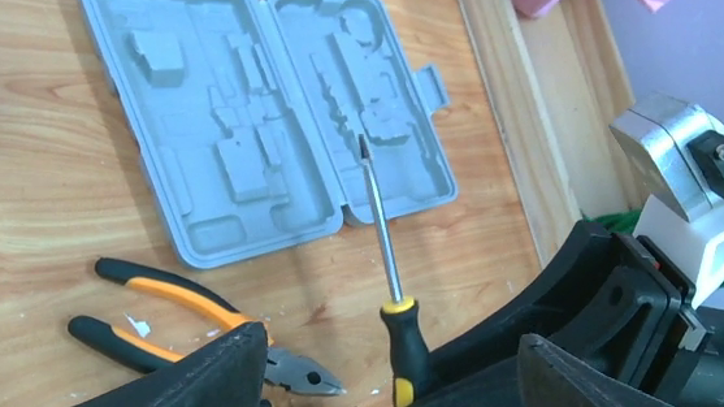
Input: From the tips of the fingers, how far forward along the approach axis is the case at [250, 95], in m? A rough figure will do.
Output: roughly 0.25 m
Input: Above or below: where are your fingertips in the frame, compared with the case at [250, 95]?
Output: below
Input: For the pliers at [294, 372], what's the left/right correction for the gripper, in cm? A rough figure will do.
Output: left by 6 cm
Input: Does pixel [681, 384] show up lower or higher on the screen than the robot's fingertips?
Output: lower
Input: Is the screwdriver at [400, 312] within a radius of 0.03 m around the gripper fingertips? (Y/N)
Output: N
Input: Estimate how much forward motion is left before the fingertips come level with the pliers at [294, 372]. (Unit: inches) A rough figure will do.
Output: roughly 3 in
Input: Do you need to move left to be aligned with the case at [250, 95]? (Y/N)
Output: Y
